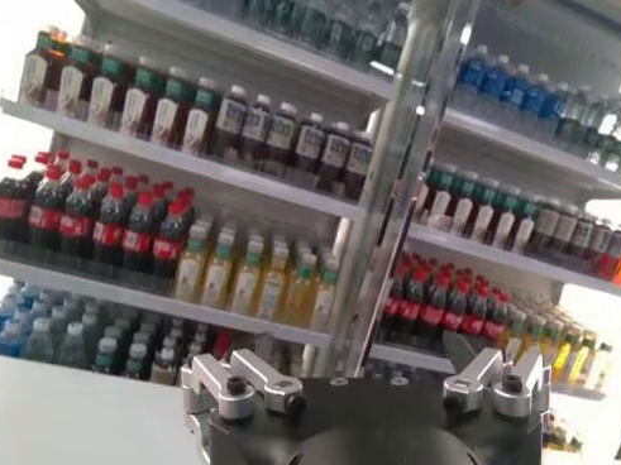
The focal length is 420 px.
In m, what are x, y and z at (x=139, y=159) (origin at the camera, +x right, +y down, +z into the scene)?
(-0.522, -0.223, 1.315)

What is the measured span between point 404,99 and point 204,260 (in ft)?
2.169

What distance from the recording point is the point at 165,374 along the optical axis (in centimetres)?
106.6

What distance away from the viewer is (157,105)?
1.038m

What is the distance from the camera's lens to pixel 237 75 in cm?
132.4

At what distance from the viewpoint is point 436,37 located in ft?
3.375

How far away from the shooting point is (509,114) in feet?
4.002

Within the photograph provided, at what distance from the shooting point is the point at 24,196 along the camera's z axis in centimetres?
100.0

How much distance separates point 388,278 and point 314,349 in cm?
45.1

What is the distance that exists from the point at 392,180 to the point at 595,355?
0.933 meters

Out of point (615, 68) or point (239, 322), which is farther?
point (615, 68)

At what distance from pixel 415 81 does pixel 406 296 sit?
0.581 m

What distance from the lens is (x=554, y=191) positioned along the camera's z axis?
5.185 feet

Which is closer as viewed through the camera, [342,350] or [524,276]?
[342,350]

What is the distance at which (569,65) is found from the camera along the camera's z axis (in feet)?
4.795

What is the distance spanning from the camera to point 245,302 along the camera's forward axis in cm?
110.5

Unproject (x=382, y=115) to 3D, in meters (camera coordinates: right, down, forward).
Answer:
(0.204, -0.328, 1.167)

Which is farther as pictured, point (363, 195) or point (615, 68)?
point (615, 68)

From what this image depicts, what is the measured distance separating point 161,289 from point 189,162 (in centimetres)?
32.9

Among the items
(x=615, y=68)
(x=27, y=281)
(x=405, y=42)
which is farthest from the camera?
(x=615, y=68)

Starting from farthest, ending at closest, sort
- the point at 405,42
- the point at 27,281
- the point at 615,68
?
the point at 615,68, the point at 405,42, the point at 27,281

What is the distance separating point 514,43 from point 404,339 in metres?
1.093

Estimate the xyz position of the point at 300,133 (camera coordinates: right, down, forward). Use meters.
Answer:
(-0.025, -0.259, 1.101)
